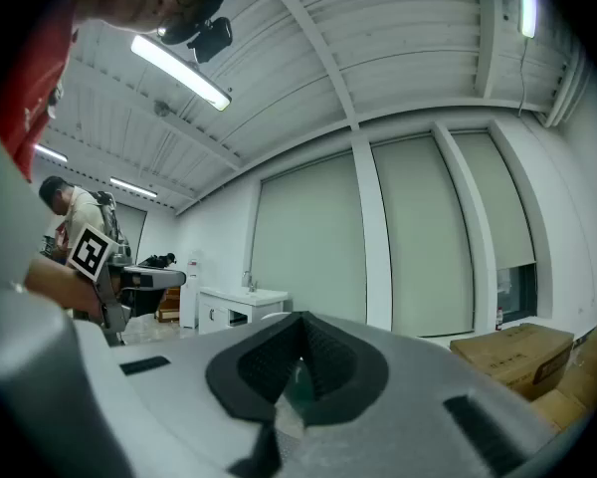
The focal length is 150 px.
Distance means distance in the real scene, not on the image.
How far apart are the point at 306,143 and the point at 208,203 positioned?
2901 millimetres

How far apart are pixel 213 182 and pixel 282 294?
3.28m

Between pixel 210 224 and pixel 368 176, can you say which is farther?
pixel 210 224

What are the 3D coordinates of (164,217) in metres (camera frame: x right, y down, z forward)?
(-5.192, -0.840, 4.686)

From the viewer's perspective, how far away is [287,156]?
84.71 inches

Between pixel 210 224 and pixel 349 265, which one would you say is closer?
pixel 349 265

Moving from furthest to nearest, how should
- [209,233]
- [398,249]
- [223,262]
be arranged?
[209,233], [223,262], [398,249]

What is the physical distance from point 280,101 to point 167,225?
5.95 meters

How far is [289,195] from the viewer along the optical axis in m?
2.15

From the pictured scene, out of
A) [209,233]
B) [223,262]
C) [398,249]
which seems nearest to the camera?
[398,249]

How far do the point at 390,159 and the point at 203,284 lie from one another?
3719 millimetres

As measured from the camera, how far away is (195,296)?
7.751 ft

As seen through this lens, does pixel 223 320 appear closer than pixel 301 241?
Yes

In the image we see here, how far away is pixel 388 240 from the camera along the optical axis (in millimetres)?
1216

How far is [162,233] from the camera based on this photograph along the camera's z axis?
4.57 meters

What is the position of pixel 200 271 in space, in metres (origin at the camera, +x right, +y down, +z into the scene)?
(-1.985, 0.652, 2.700)

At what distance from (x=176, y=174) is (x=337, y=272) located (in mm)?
4261

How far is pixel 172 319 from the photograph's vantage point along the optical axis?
2.26m

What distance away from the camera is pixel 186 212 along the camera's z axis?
457.9 centimetres

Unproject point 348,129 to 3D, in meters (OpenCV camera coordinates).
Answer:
(0.642, -1.402, 1.633)

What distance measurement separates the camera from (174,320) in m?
2.29

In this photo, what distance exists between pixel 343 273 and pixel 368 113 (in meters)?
1.82

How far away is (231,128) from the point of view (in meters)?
1.92
